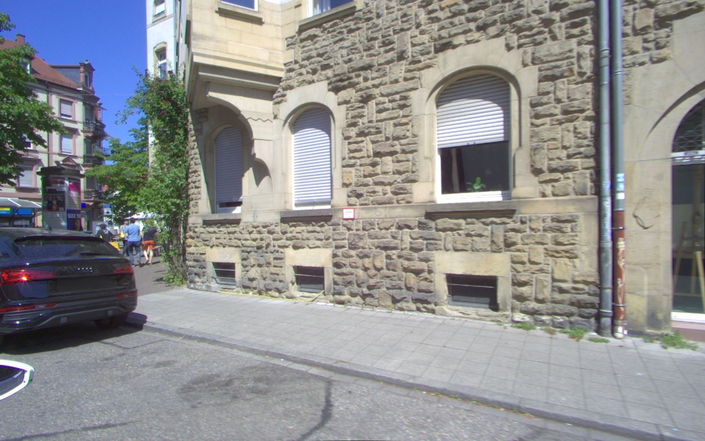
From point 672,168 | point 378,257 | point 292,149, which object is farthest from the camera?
point 292,149

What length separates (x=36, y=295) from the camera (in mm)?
4549

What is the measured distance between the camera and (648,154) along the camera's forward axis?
4.70 meters

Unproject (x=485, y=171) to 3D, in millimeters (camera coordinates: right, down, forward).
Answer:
(4479, -1804, 12172)

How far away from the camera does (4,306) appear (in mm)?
4426

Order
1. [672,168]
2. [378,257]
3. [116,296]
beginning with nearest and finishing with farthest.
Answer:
[672,168] < [116,296] < [378,257]

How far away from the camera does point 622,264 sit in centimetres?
468

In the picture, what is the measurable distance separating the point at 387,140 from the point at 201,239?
5273 mm

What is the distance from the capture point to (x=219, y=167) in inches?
351

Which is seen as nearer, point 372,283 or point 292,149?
point 372,283

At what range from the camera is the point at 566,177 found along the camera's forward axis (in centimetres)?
507

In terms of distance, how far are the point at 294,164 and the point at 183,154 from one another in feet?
12.3

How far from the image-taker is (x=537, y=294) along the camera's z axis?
17.2ft

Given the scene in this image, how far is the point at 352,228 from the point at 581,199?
11.9ft

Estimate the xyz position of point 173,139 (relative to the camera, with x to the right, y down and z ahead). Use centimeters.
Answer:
(-487, -230, 979)

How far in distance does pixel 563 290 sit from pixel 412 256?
7.43 feet

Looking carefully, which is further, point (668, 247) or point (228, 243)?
point (228, 243)

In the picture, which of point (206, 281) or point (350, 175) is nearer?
point (350, 175)

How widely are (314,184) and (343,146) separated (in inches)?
42.4

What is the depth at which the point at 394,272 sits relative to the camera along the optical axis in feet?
20.7

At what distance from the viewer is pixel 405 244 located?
619 centimetres

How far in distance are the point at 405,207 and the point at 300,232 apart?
2314 mm

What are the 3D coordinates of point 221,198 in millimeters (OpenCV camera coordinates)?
(-3236, -683, 8887)
